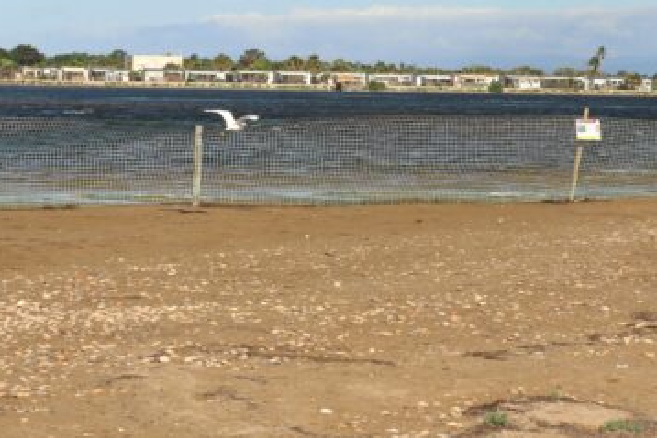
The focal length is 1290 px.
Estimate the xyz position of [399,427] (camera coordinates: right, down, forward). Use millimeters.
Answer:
(548, 1623, 10082)

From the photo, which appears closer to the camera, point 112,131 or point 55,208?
point 55,208

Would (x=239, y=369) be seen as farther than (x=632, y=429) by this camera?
Yes

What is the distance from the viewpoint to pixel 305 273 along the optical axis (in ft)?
58.1

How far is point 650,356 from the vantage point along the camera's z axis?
1268cm

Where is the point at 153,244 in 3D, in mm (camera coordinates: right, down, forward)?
(-2814, 412, 20768)

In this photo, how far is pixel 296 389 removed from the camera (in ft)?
37.1

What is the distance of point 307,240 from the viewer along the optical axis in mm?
21463

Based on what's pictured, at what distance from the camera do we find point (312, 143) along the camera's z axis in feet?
191

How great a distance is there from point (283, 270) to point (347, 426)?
26.1 feet

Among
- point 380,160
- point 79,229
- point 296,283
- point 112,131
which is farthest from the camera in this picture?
point 112,131

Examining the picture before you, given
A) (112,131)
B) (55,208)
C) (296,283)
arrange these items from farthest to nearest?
1. (112,131)
2. (55,208)
3. (296,283)

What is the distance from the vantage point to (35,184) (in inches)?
1325

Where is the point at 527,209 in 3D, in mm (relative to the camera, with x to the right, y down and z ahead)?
(4214, -195, 27325)

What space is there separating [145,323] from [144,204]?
13.9 meters

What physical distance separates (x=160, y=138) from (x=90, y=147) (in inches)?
412

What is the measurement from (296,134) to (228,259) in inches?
1831

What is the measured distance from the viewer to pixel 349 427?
1011cm

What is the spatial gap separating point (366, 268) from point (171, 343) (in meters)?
5.63

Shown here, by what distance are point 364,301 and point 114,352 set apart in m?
3.86

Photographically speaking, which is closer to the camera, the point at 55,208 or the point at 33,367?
the point at 33,367

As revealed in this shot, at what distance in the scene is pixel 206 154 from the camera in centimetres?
4765

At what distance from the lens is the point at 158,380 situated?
1157 cm
